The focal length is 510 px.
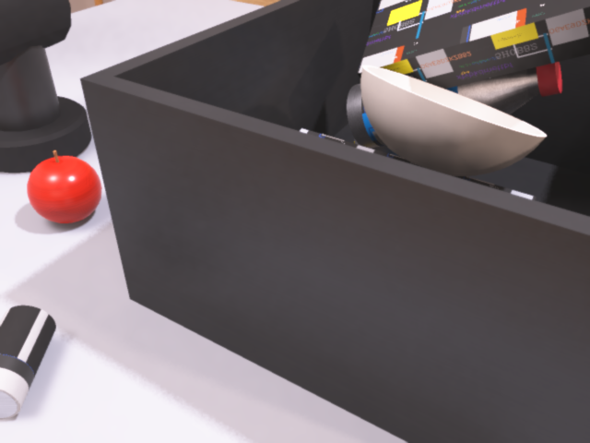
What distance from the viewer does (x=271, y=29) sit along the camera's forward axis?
1.338ft

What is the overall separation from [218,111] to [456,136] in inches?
5.50

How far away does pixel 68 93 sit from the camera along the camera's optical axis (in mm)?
675

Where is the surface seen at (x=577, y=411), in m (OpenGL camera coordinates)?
(0.123, -0.083, -0.224)

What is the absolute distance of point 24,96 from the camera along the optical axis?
0.497m

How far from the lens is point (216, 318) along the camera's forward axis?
33.5cm

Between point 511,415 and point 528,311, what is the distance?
0.218ft

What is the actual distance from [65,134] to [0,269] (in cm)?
17.1

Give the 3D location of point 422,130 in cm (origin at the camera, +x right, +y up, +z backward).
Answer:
(7.6, 5.4, -30.5)

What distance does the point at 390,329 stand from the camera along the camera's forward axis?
0.845 feet

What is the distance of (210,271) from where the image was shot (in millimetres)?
311

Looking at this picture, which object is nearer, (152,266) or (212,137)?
(212,137)

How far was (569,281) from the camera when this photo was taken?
0.195 meters

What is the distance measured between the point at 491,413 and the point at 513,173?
1.153 feet

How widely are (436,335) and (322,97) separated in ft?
1.131

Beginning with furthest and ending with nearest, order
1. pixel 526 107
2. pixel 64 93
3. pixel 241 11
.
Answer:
1. pixel 241 11
2. pixel 64 93
3. pixel 526 107

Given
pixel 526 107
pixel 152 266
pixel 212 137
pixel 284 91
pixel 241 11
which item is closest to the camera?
pixel 212 137

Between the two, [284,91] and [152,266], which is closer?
[152,266]

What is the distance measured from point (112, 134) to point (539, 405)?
259 millimetres

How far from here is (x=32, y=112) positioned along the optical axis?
1.669 ft

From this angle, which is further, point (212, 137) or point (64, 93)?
point (64, 93)

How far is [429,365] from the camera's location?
0.257m

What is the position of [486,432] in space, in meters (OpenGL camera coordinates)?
(0.097, -0.107, -0.260)
